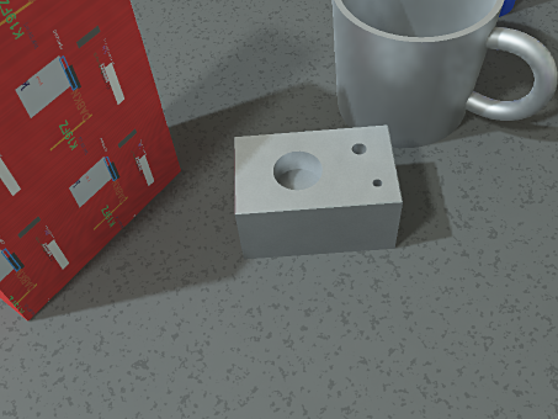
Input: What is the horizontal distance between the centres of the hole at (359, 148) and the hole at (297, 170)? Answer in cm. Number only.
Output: 3.0
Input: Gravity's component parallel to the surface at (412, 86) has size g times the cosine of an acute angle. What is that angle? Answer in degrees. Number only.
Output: 3
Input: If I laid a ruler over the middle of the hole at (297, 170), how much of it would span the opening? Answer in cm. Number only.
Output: 2.2
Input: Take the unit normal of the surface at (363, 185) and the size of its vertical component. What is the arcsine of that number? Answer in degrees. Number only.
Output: 90
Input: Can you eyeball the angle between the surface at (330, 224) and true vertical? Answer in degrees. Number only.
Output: 0
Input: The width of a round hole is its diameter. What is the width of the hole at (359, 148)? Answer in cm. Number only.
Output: 0.7
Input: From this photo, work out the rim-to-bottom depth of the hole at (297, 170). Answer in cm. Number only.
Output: 1.3
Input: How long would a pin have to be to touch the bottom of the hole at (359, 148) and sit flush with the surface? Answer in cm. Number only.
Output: 0.7
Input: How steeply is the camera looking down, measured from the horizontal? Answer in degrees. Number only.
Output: 55
